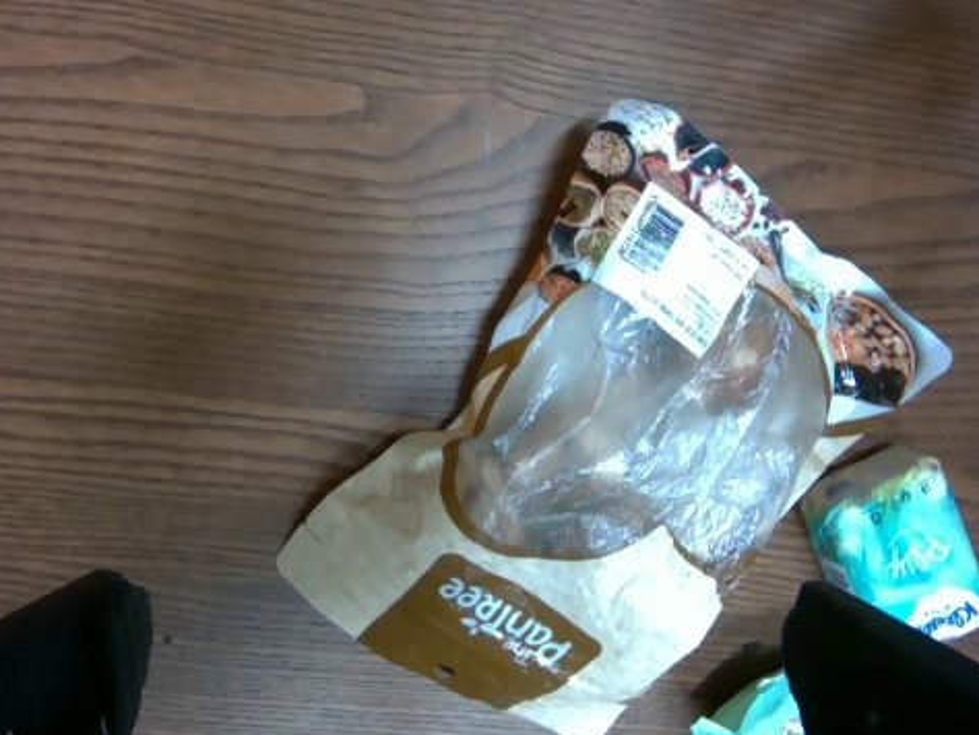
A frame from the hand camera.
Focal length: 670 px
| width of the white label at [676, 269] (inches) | 1.7 |
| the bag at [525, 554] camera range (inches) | 8.7 |
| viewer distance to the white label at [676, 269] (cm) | 21.6 |
